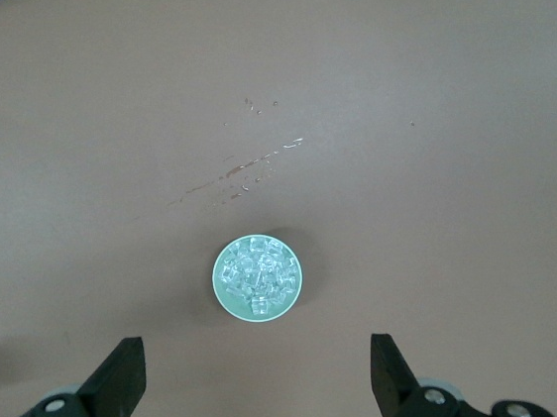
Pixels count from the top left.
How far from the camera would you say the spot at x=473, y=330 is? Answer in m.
0.641 m.
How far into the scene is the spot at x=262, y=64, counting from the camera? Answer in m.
0.601 m.
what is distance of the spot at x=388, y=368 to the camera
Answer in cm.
12.1 cm.
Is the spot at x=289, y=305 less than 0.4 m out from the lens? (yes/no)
No.
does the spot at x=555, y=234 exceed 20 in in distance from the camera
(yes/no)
Yes.
